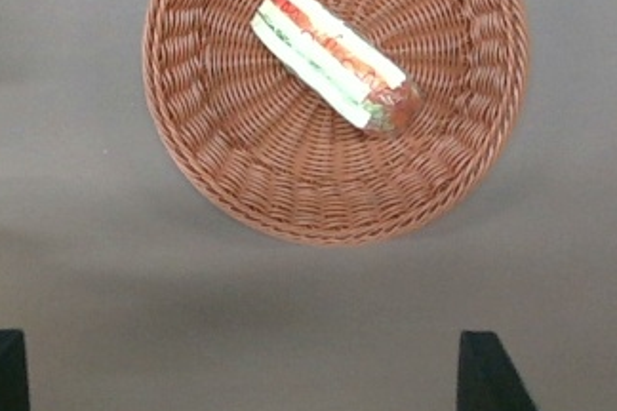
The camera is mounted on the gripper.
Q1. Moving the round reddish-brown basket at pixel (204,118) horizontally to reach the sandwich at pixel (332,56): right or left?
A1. right

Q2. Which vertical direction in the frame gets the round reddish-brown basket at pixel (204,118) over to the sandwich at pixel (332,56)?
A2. up

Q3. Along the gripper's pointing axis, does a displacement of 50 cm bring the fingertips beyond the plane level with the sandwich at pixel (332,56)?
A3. yes

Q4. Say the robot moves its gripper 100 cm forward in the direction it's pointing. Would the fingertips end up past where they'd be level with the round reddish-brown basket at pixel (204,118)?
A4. yes

